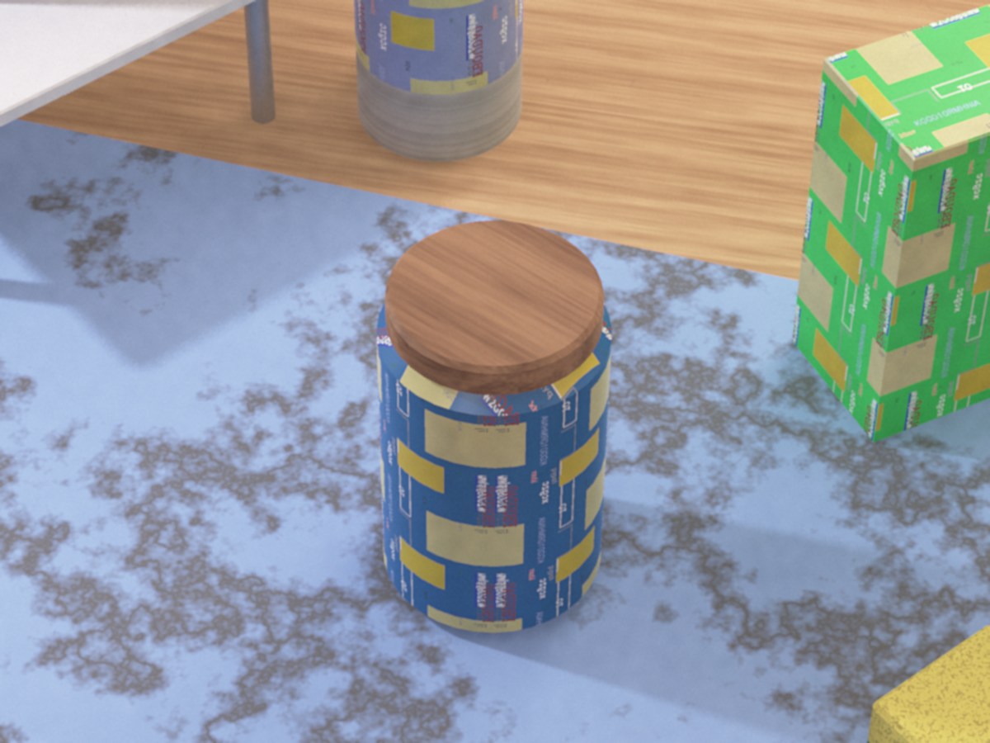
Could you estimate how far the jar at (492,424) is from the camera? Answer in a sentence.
The depth of the jar at (492,424) is 106.0 cm.
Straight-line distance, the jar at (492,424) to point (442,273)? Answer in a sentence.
The estimated distance from point (442,273) to the jar at (492,424) is 6.1 cm.
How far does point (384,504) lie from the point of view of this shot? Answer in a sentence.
The range from the camera to point (384,504) is 113.8 cm.
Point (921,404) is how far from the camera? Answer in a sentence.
In camera coordinates, point (921,404) has a depth of 122.0 cm.
